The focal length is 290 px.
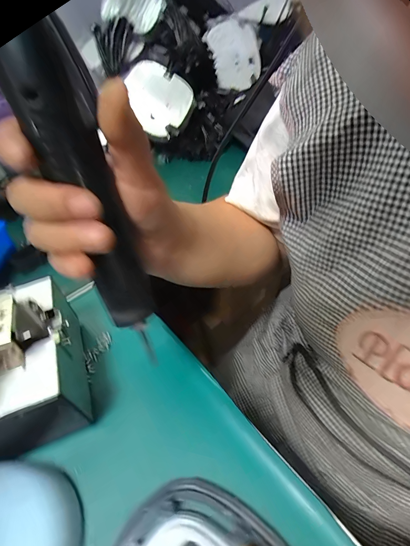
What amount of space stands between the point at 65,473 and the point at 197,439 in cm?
11.5

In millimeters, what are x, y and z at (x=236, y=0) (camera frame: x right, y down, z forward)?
(66, -579, 624)

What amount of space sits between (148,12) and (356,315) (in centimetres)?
66.4

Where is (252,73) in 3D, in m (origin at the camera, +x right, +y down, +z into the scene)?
(0.106, -0.447, 0.656)

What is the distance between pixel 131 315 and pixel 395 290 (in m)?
0.176

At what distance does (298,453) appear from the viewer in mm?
380

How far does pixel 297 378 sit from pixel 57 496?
0.829 ft

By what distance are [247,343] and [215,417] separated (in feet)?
0.811

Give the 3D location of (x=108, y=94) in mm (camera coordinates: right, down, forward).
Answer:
(-45, -84, 138)

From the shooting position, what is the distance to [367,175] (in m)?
0.210

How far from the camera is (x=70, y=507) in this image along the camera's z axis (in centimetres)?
22.5

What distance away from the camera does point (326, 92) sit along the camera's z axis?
224mm

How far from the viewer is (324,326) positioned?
0.848 ft

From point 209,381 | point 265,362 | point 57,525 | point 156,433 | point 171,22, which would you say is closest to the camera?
point 57,525

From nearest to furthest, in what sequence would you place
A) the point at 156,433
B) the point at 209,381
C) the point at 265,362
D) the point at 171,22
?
the point at 156,433
the point at 209,381
the point at 265,362
the point at 171,22

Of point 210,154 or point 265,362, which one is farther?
point 210,154

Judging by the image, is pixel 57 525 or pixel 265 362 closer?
pixel 57 525

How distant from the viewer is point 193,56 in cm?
53.8

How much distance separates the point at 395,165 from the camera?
191 millimetres

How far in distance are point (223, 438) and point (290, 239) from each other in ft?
0.657

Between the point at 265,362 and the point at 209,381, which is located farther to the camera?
the point at 265,362

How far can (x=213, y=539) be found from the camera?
0.656ft

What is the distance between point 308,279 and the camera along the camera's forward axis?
0.264m
